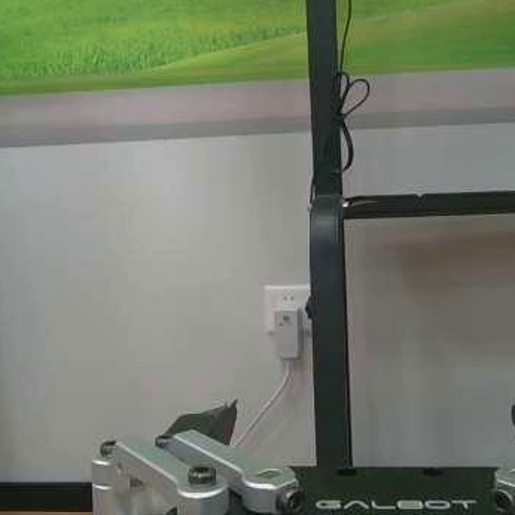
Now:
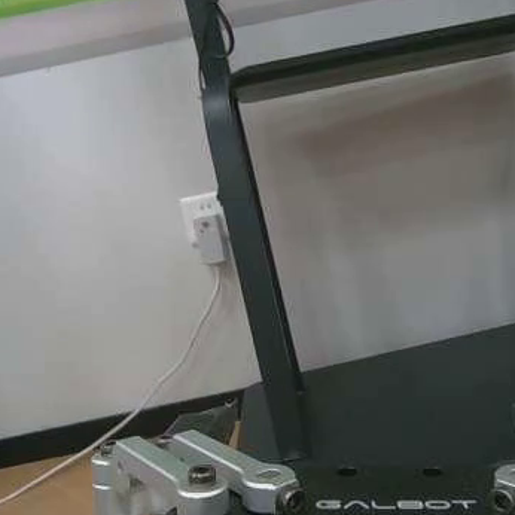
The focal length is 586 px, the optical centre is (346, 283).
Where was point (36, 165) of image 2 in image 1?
[135, 229]
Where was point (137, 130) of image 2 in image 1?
[238, 212]
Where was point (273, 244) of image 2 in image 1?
[349, 347]
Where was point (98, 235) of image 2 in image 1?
[180, 306]
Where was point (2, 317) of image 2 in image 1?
[72, 366]
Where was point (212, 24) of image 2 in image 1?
[334, 139]
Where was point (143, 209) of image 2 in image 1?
[228, 288]
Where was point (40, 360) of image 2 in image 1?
[99, 415]
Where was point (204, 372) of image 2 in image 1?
[255, 459]
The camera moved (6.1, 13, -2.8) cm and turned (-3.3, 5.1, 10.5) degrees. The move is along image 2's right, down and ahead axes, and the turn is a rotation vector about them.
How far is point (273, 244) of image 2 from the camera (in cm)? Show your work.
In image 1: (349, 347)
Lens distortion: small
Without the rotation = (349, 347) rotated by (3.3, -5.1, -10.5) degrees = (306, 316)
Parallax in y = 316 - 244 = 72 px
Pixels from centre = 316 - 283 = 33 px
Depth = (focal length · move down - pixels from centre · move ahead) / parallax = (586 · 13 - 33 · (-2.8)) / 72 = (7618 - (-92.4)) / 72 = 7710.4 / 72 = 107.1 cm
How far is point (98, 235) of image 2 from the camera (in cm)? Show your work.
In image 1: (180, 306)
Lens distortion: small
Without the rotation = (180, 306) rotated by (3.3, -5.1, -10.5) degrees = (127, 308)
Parallax in y = 308 - 235 = 73 px
Pixels from centre = 308 - 283 = 25 px
Depth = (focal length · move down - pixels from centre · move ahead) / parallax = (586 · 13 - 25 · (-2.8)) / 73 = (7618 - (-70)) / 73 = 7688 / 73 = 105.3 cm
